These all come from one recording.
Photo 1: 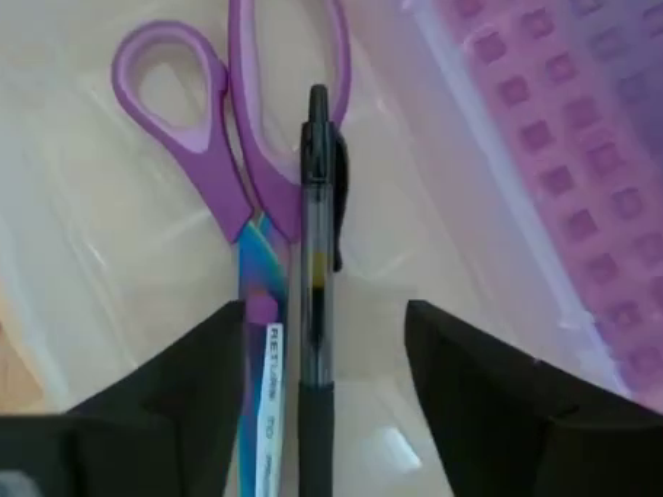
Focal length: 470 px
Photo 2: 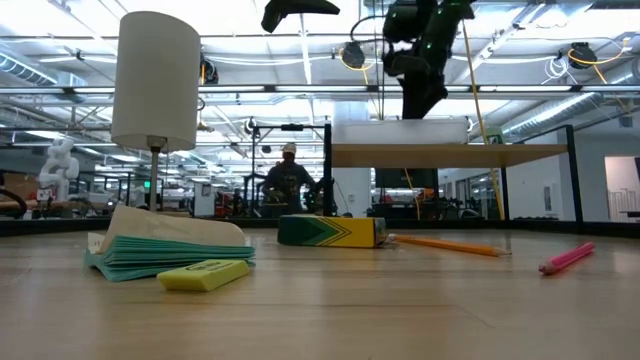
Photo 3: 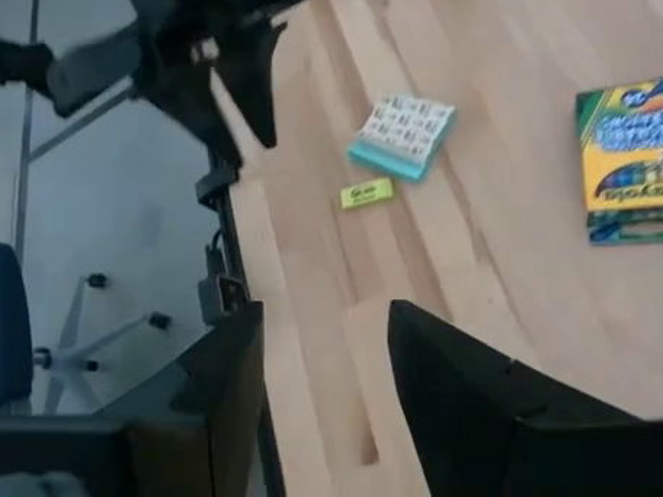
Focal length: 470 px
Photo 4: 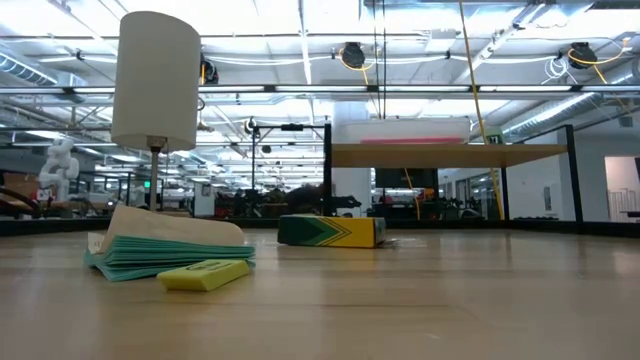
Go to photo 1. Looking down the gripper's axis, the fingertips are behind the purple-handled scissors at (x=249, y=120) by 1.9 inches.
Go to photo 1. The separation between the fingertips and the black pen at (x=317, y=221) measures 1.4 inches.
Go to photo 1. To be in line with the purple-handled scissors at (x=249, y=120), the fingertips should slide 0.8 inches to the left.
